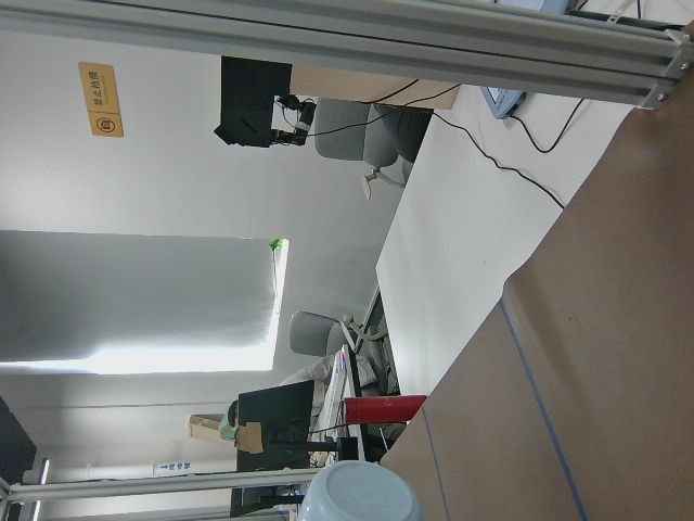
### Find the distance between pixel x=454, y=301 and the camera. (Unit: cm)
117.4 cm

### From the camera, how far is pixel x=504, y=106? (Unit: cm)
92.5 cm

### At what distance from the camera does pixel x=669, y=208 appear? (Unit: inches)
19.0 in

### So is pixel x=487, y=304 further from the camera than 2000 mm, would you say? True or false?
False

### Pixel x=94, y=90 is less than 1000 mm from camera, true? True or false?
False

